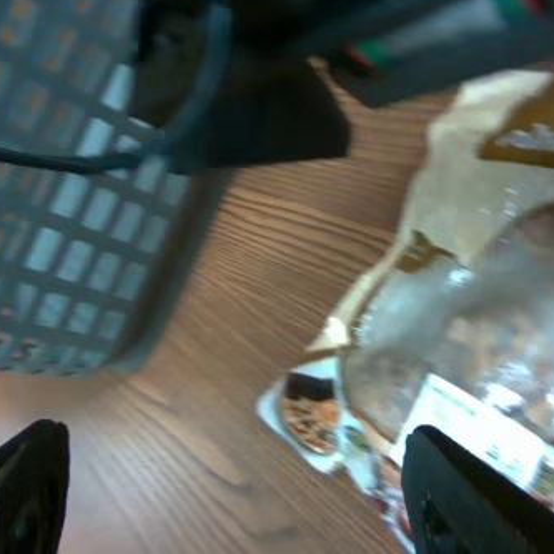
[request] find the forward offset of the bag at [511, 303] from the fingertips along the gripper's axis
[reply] Looks like 12.1 cm.
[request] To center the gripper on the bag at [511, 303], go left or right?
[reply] From what I can see, right.
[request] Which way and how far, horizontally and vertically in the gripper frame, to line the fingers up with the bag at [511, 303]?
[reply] Go 11.1 cm right and 4.0 cm down.
